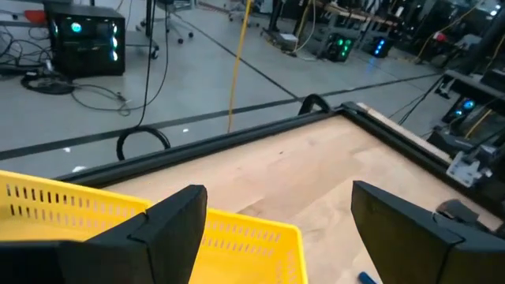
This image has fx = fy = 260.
How far left or right of the fingertips is the yellow tray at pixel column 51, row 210? In cm, please. Number only. Use signs: + is right.
=> -20.9
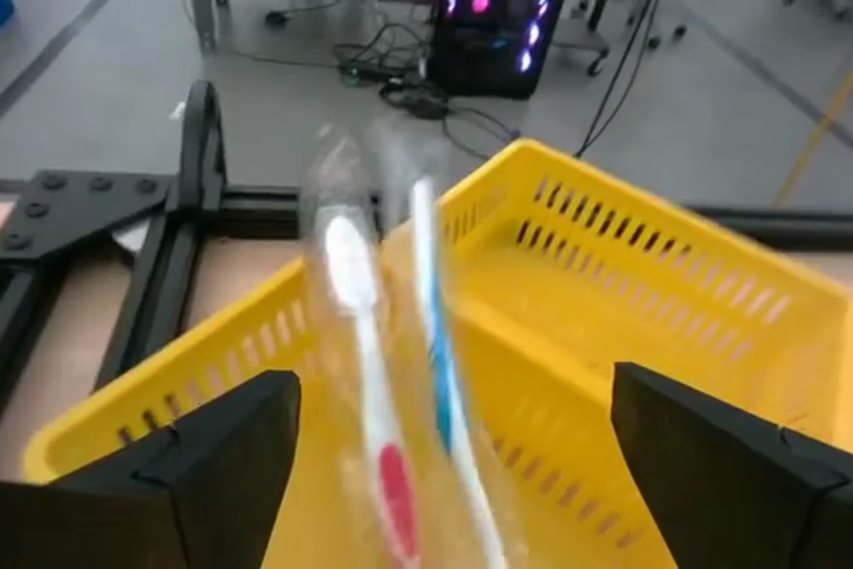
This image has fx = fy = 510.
How far left or right of the fingertips is the yellow tray at pixel column 601, row 278? In cm, please. Number only. Positive means right.
=> 8.5
